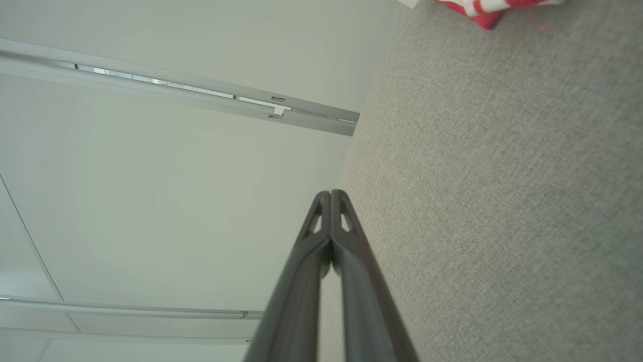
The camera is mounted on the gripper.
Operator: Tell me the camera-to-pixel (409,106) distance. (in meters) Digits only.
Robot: 0.249
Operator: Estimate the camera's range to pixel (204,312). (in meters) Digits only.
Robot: 1.110
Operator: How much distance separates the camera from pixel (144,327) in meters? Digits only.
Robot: 1.144
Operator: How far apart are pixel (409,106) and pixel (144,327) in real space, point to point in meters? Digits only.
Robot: 1.441
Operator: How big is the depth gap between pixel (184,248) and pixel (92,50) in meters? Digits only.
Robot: 0.354
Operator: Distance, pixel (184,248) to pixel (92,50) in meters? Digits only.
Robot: 0.620
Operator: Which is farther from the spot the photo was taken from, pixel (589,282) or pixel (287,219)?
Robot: pixel (287,219)
